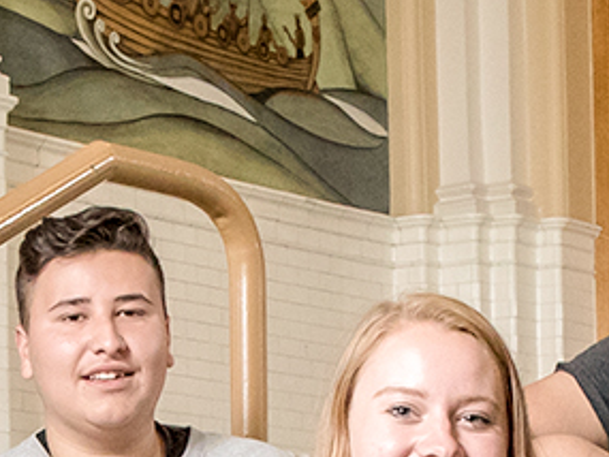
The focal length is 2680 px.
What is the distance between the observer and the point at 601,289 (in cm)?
742

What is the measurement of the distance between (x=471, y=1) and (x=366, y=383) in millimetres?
5451

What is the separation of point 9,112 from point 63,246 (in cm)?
347

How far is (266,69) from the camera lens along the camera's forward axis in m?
6.71

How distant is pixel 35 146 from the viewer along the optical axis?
598 centimetres

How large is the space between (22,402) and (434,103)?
6.16 feet

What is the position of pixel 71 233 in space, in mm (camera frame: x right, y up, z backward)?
(-213, -5, -2454)

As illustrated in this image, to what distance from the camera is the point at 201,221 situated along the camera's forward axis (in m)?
6.30

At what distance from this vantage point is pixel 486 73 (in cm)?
734

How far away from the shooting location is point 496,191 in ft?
23.7

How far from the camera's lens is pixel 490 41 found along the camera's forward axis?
289 inches

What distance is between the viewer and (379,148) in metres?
7.15

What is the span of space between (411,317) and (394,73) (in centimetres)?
530

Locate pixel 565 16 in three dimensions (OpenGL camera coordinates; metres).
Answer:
(0.72, 0.59, -7.46)

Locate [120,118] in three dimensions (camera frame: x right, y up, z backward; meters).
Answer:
(-0.43, 0.25, -6.23)

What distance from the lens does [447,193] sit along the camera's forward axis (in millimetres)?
7215
